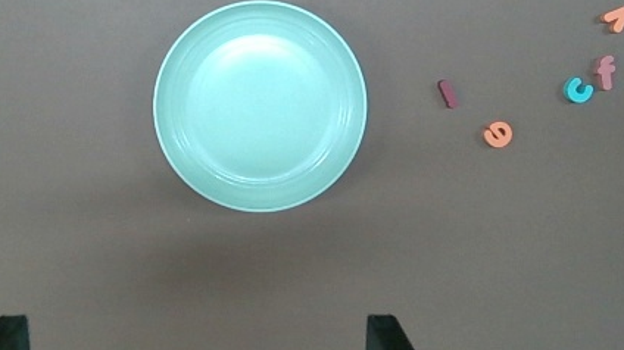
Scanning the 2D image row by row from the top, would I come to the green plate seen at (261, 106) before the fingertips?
Yes.

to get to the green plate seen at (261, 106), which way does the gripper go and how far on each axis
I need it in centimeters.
Shift 3.4 cm to the right, 3.4 cm up and 38.8 cm forward.

